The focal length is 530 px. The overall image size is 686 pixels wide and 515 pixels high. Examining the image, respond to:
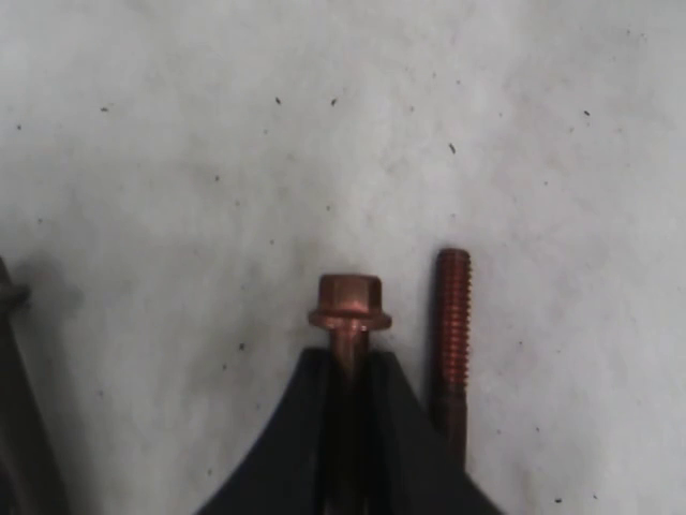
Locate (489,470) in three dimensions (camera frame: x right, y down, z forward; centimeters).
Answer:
(3.5, 5.7, 12.9)

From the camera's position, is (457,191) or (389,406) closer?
(389,406)

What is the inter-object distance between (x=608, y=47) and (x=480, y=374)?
0.091 m

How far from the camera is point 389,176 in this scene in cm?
12.7

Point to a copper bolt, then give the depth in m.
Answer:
(351, 306), 0.111 m

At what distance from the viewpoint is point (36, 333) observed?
0.364 ft

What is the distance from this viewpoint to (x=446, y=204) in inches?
5.10

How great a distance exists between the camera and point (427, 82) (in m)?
0.130

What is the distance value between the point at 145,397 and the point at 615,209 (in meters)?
0.123

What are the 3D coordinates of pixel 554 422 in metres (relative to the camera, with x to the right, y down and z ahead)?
(0.052, 0.047, 0.133)

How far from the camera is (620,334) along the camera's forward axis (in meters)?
0.138

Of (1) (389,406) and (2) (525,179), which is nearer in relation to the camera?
(1) (389,406)

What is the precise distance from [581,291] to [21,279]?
0.130m

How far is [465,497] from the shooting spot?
0.074 meters

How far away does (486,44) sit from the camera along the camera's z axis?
0.133 meters

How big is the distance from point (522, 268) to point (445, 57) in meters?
0.056

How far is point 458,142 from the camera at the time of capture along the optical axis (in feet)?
0.429
